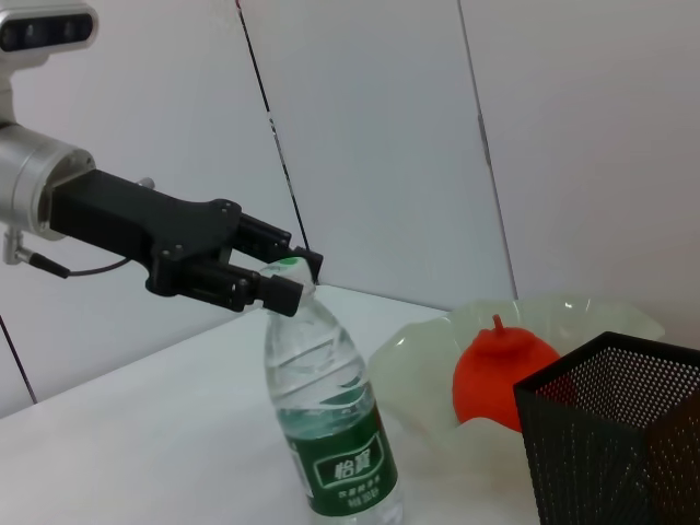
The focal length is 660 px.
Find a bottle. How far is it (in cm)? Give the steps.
Pixel: (329, 420)
Opposite edges: (276, 411), (370, 383)
Size in pixels = √((370 - 276)² + (411 - 383)²) = 98 px
True size ≈ 5.8 cm
Distance from the camera = focal length × true size / size in pixels = 660 × 5.8 / 98 = 39.1 cm
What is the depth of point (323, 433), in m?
0.379
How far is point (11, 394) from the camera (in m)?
0.804
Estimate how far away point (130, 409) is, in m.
0.705
